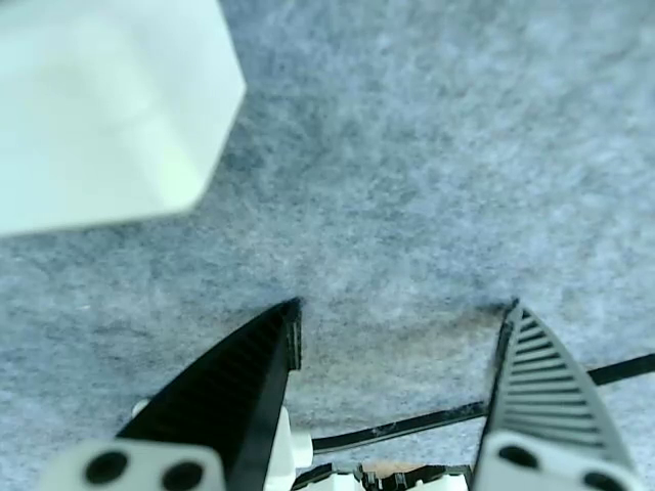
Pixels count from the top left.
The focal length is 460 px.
Camera-wise, point [430, 348] or point [391, 18], which is closer? Answer in JSON.
=> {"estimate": "point [391, 18]"}
Camera-wise, point [190, 84] or point [425, 169], which is closer? Answer in JSON.
=> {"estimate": "point [190, 84]"}
Camera-wise, point [599, 161] or point [374, 447], which is closer? Answer in JSON.
=> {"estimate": "point [599, 161]"}
